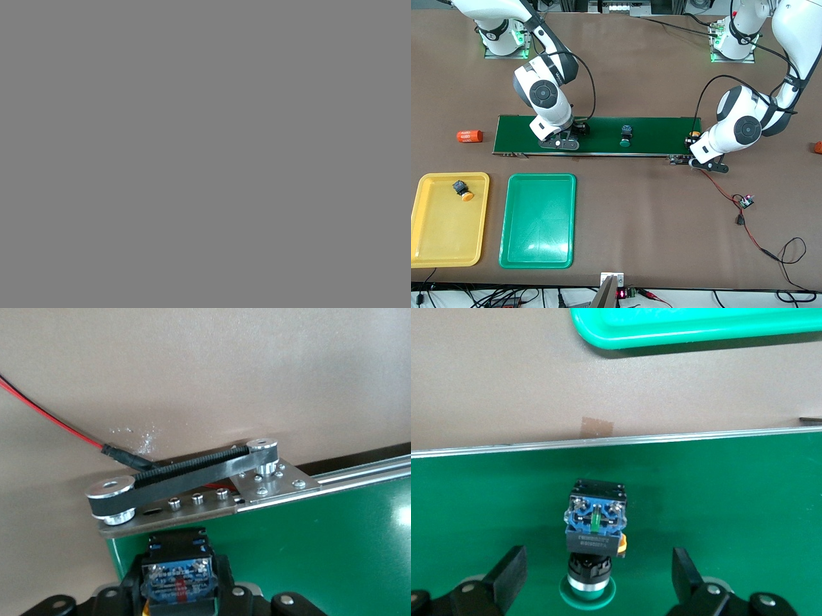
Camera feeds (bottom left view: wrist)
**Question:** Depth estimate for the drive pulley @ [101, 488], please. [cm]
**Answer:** Roughly 15.4 centimeters.

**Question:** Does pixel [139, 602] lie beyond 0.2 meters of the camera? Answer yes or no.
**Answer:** no

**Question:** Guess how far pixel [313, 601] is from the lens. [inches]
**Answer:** 7.5 inches.

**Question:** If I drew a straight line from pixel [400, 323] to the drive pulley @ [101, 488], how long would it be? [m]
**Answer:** Close to 0.250 meters.

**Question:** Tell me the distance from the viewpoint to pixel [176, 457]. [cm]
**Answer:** Somewhere near 21.6 centimeters.

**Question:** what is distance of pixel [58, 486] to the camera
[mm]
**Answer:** Depth: 207 millimeters.

